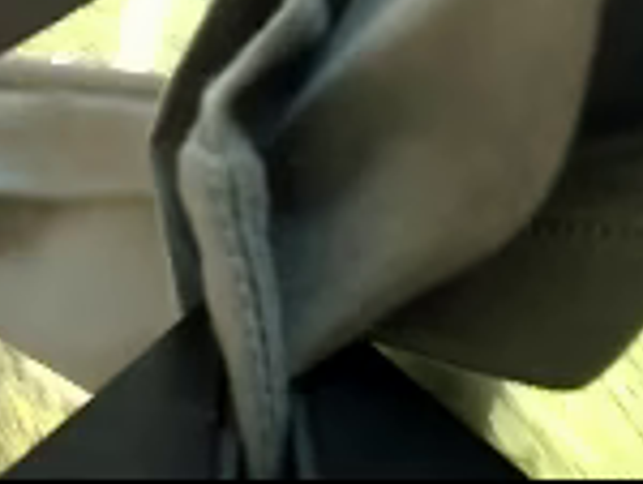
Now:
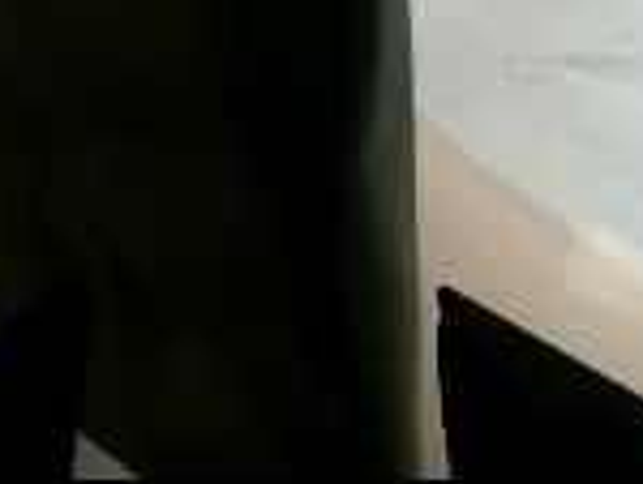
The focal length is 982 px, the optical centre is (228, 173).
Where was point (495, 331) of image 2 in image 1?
on the gripper
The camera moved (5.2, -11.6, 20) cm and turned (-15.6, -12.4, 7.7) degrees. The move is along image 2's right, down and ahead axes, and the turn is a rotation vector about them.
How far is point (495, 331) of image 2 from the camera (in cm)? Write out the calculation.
In image 1: it moves with the camera, so can't triangulate
Depth ≈ 14.5 cm
